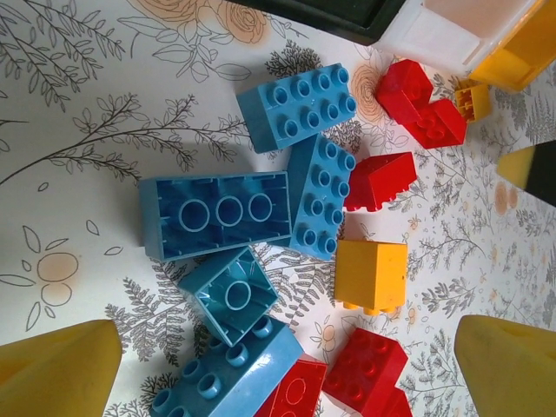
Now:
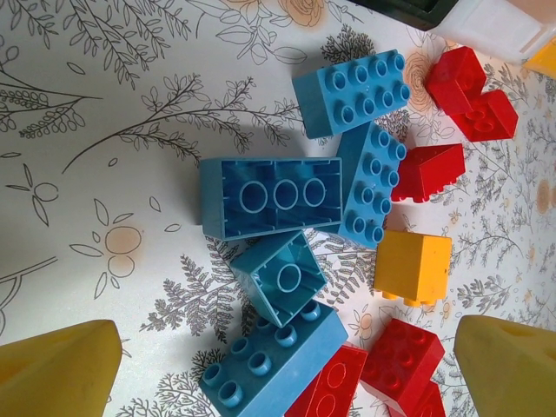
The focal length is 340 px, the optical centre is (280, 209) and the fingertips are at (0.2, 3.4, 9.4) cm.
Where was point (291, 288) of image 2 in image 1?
[241, 306]
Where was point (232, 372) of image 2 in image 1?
[182, 397]
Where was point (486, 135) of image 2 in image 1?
[438, 142]
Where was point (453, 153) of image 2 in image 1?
[402, 161]
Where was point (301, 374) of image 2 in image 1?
[253, 394]
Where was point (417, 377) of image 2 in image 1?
[380, 386]
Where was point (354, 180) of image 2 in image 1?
[303, 192]
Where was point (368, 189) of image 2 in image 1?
[318, 201]
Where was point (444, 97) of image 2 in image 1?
[394, 107]
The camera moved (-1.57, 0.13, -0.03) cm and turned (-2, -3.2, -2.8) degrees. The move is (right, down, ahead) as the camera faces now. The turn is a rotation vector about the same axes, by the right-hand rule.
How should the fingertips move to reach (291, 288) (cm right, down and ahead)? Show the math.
Match in image 1: (241, 306)
Lens distortion: small
With the camera's turn undone = (241, 306) rotated by (2, 3.2, 2.8) degrees = (256, 291)
Disparity in x = 256 - 291 = -35 px
Pixels from centre = 256 - 280 = -24 px
Depth = (focal length · move right - pixels from centre · move ahead) / disparity = (340 · (-1.57) - (-24) · (-0.03)) / (-35) = (-533.8 - 0.72) / (-35) = -534.52 / (-35) = 15.3 cm
Right of the camera = (x - centre x) · depth / focal length = (291 - 280) · 15.3 / 340 = 0.5 cm
Down from the camera = (y - centre y) · depth / focal length = (288 - 209) · 15.3 / 340 = 3.6 cm
Offset = (right, down, depth) - fingertips = (0.5, 3.6, 15.3) - (0.2, 3.4, 9.4) = (0.3, 0.2, 5.9) cm
If I closed now, would that point be between the fingertips? no
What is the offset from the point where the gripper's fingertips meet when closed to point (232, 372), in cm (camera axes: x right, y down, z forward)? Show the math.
Match in image 1: (182, 397)
Lens distortion: small
With the camera's turn undone = (182, 397) rotated by (2, 3.2, 2.8) degrees = (195, 375)
Disparity in x = 195 - 232 = -37 px
Pixels from centre = 195 - 280 = -85 px
Depth = (focal length · move right - pixels from centre · move ahead) / disparity = (340 · (-1.57) - (-85) · (-0.03)) / (-37) = (-533.8 - 2.55) / (-37) = -536.35 / (-37) = 14.5 cm
Right of the camera ≈ -2.1 cm
Down from the camera ≈ 7.1 cm
Offset = (right, down, depth) - fingertips = (-2.1, 7.1, 14.5) - (0.2, 3.4, 9.4) = (-2.3, 3.7, 5.1) cm
If I closed now, would that point be between the fingertips? no
